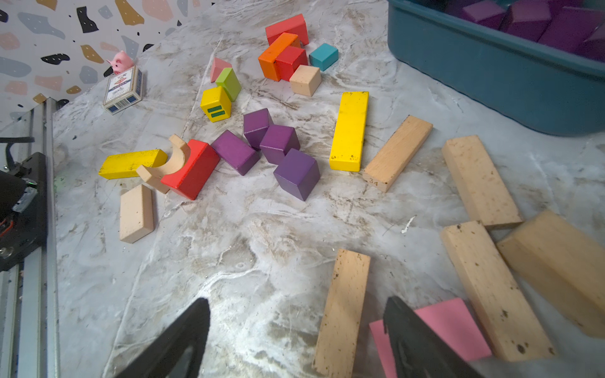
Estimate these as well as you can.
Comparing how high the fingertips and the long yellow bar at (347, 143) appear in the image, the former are lower.
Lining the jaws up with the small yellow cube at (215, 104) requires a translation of 109 mm left and 55 mm up.
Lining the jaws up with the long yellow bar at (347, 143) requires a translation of 47 mm right and 31 mm up.
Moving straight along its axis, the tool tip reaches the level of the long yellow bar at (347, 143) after 142 mm.
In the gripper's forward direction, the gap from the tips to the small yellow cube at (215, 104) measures 226 mm.
